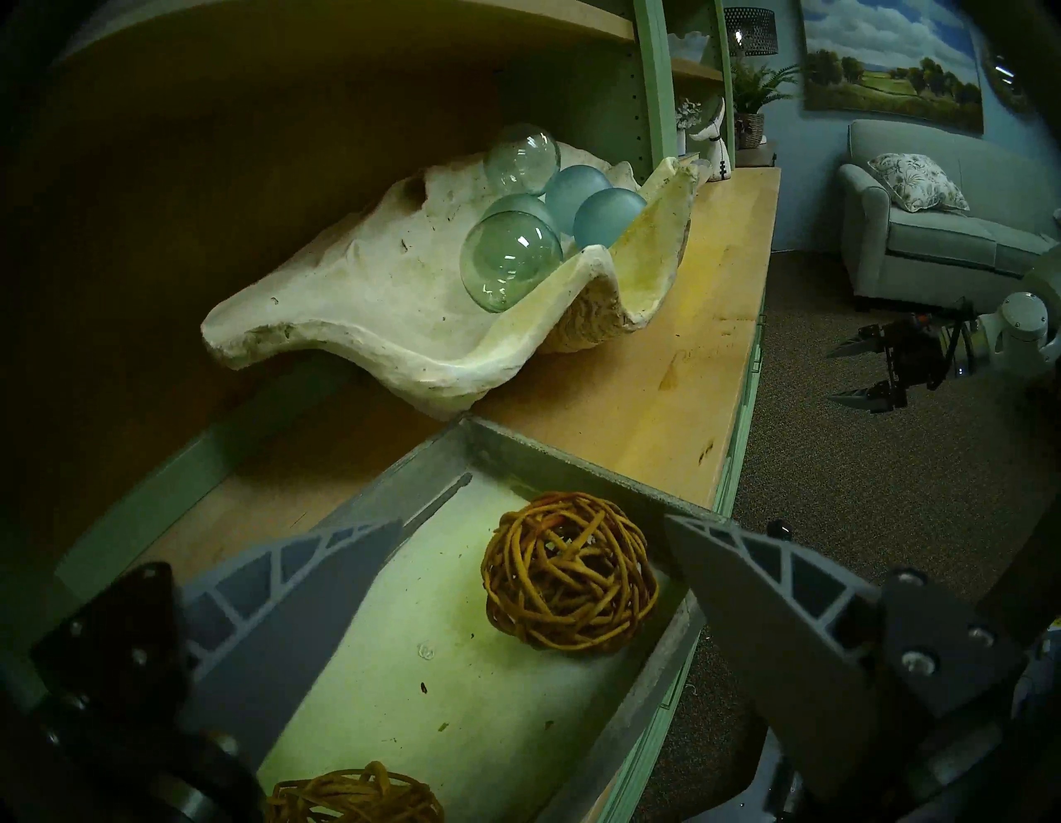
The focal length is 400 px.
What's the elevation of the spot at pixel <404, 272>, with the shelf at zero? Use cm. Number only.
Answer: 12.0
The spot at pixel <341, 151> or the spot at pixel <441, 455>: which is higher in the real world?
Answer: spot at pixel <341, 151>
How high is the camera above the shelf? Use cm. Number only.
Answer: 22.2
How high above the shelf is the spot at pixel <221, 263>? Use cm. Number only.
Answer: 18.7
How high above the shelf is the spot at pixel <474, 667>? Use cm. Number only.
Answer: 0.0
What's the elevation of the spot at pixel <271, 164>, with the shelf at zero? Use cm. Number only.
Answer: 26.4
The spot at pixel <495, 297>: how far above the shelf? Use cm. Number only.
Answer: 8.3
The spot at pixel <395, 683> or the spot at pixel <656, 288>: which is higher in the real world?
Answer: spot at pixel <656, 288>
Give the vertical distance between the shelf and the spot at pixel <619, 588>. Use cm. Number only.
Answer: 6.3
